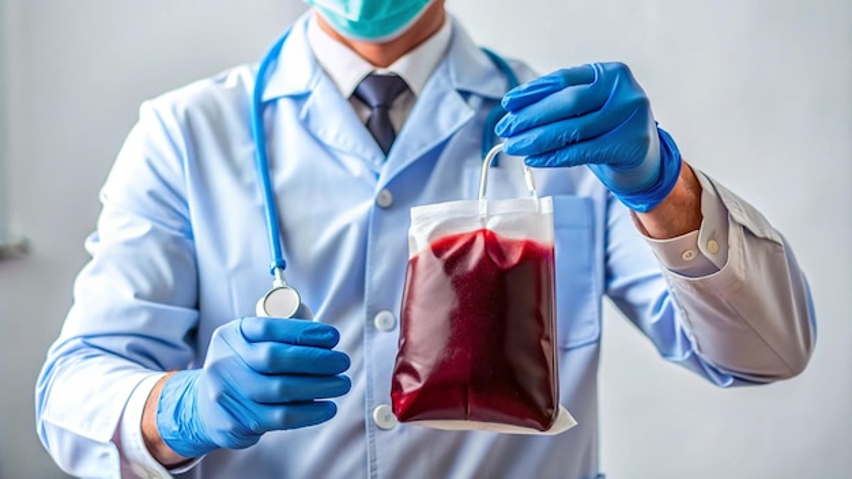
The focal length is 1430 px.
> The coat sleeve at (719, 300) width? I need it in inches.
6.2 inches
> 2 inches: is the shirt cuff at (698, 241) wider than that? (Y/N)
Y
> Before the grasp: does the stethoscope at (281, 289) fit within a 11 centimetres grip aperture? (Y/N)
N
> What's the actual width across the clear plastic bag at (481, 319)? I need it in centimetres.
12.8 centimetres
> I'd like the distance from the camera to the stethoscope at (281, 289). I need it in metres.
1.255 metres
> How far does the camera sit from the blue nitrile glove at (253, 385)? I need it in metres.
1.221 metres
